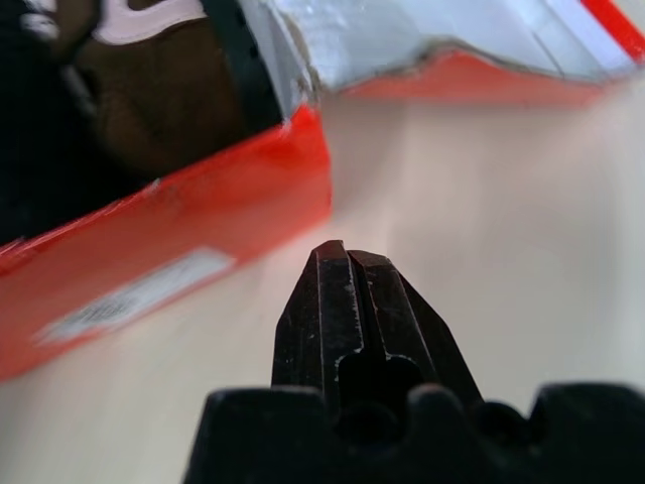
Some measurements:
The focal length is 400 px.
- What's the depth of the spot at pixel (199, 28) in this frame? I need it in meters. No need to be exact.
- 0.14 m
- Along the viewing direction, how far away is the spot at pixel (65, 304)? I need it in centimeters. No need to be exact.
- 11 cm
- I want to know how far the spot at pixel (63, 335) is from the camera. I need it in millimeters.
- 135 mm
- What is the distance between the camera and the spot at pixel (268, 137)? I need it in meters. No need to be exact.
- 0.09 m
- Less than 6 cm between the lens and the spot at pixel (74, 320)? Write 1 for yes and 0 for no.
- 0
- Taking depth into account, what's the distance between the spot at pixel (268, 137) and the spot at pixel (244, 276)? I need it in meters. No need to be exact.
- 0.07 m
